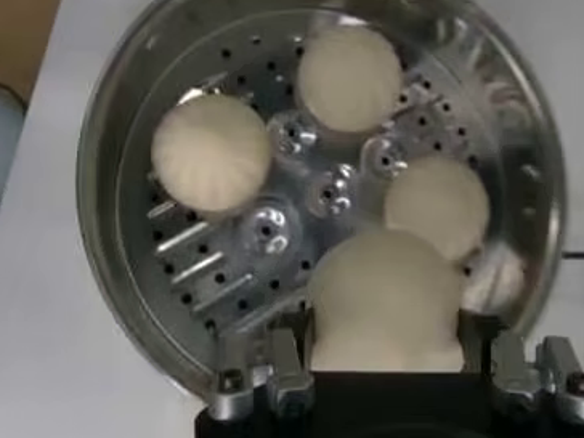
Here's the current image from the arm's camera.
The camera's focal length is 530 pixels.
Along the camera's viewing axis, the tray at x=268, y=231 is 37.2 centimeters out.
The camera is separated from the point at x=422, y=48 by 37.5 centimeters.
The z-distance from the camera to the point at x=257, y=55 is 39.5 centimeters.
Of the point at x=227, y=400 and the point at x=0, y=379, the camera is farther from the point at x=0, y=379.
